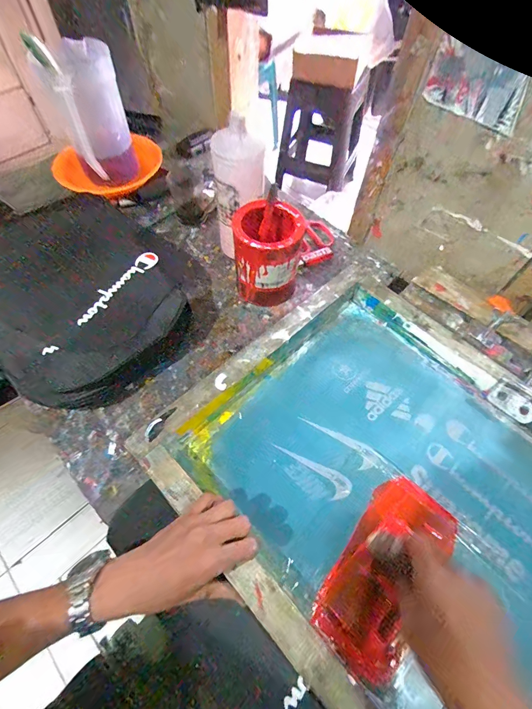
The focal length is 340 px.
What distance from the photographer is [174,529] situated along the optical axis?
0.355 m

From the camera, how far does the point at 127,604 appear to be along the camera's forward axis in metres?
0.314

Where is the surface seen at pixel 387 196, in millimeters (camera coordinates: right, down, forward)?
(245, -319, 678)

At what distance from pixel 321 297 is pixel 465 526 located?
378mm

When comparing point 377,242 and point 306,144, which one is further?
point 306,144

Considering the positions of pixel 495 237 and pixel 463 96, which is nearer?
pixel 463 96

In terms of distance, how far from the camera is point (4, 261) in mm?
521

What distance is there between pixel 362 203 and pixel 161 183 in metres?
0.438

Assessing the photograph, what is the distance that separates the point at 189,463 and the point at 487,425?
0.436 meters

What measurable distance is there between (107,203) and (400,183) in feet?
1.974

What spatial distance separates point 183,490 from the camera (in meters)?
0.401

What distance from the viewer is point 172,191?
729 mm

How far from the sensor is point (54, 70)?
1.899 feet

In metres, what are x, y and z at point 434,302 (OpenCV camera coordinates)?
(0.304, -0.095, 0.605)

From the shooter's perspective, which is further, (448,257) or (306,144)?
(306,144)

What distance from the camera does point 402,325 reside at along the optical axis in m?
0.552

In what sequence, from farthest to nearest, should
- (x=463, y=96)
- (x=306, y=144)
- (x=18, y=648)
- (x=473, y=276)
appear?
(x=306, y=144) > (x=473, y=276) > (x=463, y=96) > (x=18, y=648)

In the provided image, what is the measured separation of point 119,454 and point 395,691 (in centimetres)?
41.5

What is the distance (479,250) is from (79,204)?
778 mm

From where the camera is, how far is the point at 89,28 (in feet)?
1.979

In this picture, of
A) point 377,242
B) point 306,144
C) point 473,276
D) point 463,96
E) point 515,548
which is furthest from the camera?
point 306,144

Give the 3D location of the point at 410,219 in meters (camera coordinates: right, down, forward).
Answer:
(0.291, -0.272, 0.674)

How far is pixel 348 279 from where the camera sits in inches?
22.92
